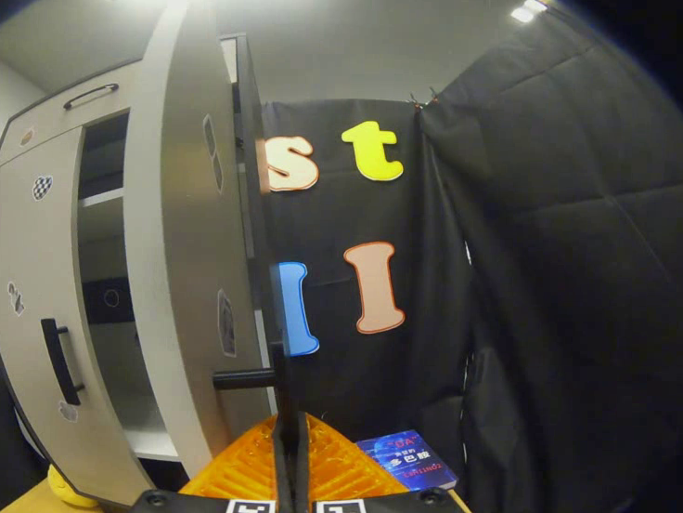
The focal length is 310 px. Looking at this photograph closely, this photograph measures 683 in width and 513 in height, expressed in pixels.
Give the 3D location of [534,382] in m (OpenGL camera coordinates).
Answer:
(0.562, -0.363, -0.634)

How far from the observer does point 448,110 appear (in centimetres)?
91.5

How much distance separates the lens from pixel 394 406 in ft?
3.07

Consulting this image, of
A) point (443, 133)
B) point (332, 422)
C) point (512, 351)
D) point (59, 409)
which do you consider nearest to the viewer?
point (59, 409)

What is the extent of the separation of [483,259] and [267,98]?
102.2 cm

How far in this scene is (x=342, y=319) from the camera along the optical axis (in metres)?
0.90

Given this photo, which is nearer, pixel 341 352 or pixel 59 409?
pixel 59 409

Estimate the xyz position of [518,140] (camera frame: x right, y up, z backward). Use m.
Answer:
(0.475, 0.354, -0.626)

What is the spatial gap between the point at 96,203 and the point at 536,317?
0.95 meters

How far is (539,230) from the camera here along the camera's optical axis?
0.61 meters

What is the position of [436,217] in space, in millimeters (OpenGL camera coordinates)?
(341, 164, -1016)

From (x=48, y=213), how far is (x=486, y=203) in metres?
1.01

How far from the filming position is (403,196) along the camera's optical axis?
1021mm

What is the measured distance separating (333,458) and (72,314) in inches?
15.55

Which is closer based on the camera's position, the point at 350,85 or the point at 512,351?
the point at 512,351

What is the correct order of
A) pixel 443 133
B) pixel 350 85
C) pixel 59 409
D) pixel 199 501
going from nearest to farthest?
1. pixel 199 501
2. pixel 59 409
3. pixel 443 133
4. pixel 350 85

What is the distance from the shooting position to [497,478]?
0.64 metres

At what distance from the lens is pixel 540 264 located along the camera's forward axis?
2.057ft

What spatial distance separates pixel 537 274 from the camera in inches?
25.25

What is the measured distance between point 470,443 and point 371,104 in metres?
1.49

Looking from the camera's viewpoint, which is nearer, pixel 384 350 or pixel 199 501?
pixel 199 501

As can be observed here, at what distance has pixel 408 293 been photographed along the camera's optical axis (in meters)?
0.99

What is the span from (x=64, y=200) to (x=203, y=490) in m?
0.45
